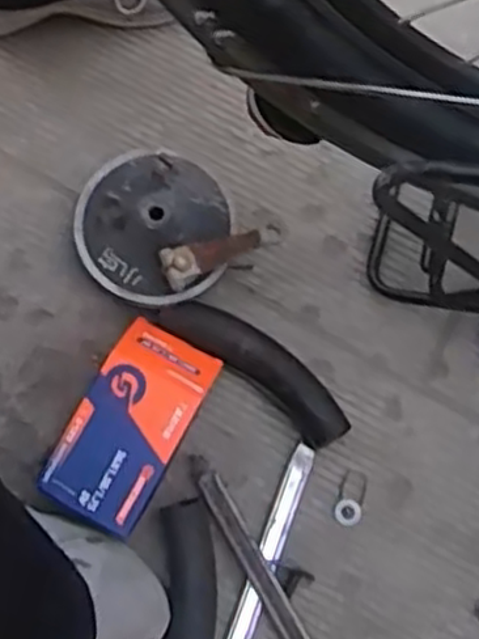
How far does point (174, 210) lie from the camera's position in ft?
2.192

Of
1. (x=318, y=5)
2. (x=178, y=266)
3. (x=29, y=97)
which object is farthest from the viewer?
(x=29, y=97)

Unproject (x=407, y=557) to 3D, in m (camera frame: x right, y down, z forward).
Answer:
(0.128, 0.182, 0.677)

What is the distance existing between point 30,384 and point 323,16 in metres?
0.355

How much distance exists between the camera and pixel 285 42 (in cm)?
52.5

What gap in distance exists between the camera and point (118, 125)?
2.423 ft

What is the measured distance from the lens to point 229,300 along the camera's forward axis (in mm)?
709

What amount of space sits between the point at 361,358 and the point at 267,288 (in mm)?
94

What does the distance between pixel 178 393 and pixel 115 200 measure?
16.1 centimetres

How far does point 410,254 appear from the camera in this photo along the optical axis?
2.390 feet

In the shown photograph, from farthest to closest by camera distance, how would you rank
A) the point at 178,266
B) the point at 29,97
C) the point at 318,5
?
1. the point at 29,97
2. the point at 178,266
3. the point at 318,5

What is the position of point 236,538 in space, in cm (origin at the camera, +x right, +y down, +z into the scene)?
(-0.3, 16.3, 65.0)

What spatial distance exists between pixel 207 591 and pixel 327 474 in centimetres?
12.8

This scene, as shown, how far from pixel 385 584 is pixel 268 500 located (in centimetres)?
10.7

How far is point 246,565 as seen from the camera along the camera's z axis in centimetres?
65.3

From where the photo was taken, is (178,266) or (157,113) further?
(157,113)

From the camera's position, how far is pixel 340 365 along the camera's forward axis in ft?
2.311

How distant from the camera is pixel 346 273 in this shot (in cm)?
72.6

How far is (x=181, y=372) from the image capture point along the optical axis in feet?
2.114

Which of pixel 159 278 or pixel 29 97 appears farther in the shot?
pixel 29 97

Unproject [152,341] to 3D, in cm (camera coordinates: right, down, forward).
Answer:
(-6.6, 1.6, 65.6)

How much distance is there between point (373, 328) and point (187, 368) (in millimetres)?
164
